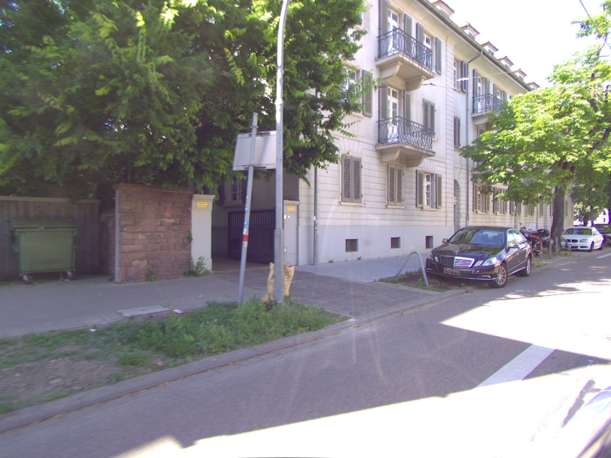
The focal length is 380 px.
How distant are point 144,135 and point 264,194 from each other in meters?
6.92

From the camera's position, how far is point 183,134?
744 cm

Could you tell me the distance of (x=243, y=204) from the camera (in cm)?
1436

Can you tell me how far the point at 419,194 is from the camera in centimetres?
1759

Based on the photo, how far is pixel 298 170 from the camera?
10434 millimetres

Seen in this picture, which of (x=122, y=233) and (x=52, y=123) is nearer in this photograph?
(x=52, y=123)

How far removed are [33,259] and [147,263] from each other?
8.00 ft

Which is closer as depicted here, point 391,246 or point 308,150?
point 308,150

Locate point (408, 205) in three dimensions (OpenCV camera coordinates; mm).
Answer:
(4485, -1011, 16916)

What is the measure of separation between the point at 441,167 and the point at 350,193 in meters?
7.49

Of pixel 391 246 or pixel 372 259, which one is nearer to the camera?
pixel 372 259

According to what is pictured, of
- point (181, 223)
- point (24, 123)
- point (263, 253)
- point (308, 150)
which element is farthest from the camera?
point (263, 253)

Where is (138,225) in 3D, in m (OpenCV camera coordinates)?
(-3.85, -0.07, 8.55)

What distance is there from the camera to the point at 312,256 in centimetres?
1261

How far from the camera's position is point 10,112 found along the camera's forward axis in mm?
5789

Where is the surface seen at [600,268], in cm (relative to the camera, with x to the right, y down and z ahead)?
(995, 127, 1336)

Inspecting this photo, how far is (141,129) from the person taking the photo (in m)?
6.73

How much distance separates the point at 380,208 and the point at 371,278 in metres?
5.94

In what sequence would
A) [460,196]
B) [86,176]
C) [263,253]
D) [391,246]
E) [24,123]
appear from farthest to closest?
[460,196]
[391,246]
[263,253]
[86,176]
[24,123]

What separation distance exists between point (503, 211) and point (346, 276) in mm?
20687

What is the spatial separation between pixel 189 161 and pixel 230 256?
6092 mm

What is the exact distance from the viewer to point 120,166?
9.18m

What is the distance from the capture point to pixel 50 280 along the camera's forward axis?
28.5ft
